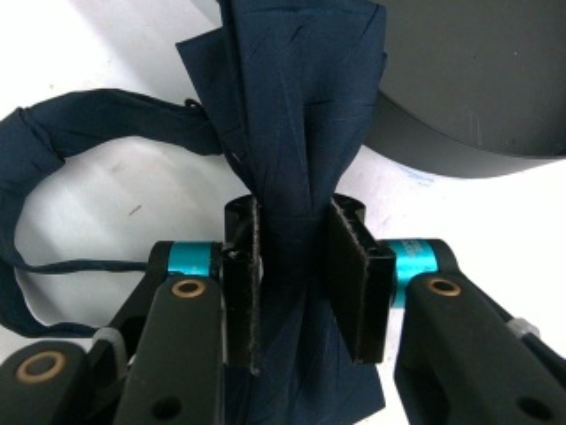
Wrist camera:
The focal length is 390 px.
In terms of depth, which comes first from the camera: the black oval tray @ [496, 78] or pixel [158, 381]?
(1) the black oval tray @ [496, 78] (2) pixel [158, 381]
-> (2) pixel [158, 381]
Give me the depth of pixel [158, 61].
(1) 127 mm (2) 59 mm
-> (1) 127 mm
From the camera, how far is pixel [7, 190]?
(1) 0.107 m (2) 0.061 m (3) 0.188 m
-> (1) 0.107 m
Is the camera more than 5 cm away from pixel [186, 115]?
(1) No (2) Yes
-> (2) Yes
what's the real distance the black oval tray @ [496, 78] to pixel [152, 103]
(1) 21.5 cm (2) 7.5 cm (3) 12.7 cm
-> (3) 12.7 cm
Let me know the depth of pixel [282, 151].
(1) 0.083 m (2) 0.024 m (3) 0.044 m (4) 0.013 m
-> (1) 0.083 m
